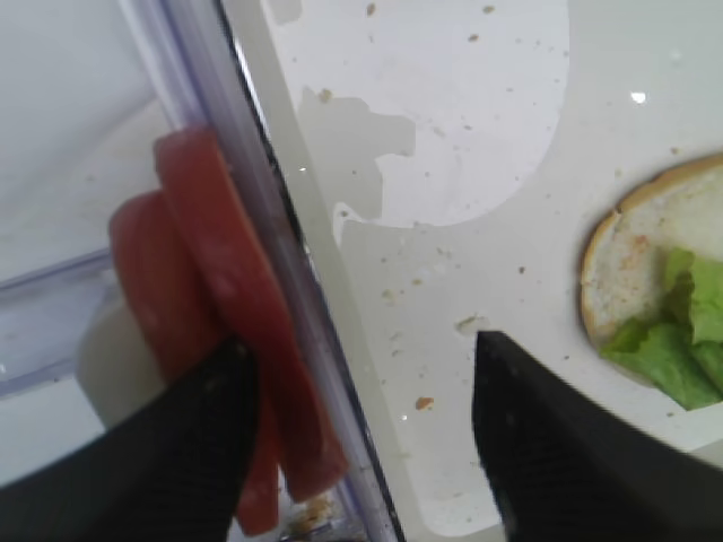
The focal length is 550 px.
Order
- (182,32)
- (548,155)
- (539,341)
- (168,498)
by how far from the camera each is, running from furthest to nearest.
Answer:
(539,341), (548,155), (182,32), (168,498)

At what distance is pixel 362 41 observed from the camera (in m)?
0.150

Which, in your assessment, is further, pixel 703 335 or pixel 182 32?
pixel 703 335

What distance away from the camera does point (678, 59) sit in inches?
6.65

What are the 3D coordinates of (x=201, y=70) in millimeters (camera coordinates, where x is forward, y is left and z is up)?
(146, 42, 46)

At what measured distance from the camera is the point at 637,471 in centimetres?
6.6

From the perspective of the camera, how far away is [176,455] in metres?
0.073

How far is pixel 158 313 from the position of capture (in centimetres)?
10.4

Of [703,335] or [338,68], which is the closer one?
[338,68]

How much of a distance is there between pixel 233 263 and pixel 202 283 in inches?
0.45

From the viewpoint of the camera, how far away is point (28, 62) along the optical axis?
13.8 centimetres

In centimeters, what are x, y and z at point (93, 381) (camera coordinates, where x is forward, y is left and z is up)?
(10.9, 5.3, -2.7)

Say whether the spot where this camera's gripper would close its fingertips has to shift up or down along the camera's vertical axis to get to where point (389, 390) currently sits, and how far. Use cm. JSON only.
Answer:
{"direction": "down", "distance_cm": 2.4}

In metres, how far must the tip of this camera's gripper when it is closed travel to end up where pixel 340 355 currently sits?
0.067

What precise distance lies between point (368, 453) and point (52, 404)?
109 mm

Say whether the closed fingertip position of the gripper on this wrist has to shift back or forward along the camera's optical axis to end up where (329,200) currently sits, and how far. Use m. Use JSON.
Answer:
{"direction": "forward", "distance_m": 0.044}

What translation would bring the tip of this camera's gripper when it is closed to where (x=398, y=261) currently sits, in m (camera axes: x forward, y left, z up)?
(0.057, -0.010, 0.022)

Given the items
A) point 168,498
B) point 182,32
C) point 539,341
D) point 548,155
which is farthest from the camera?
point 539,341

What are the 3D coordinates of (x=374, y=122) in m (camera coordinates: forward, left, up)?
(0.159, -0.003, 0.035)

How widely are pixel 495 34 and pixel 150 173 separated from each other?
104 mm

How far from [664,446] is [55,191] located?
0.496ft

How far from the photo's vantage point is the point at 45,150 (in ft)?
0.481

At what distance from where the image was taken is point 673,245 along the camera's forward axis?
18.1 centimetres

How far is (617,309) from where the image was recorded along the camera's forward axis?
0.619ft

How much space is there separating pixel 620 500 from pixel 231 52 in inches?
5.18

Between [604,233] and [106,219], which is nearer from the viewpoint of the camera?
[106,219]

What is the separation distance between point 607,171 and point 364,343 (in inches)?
3.83
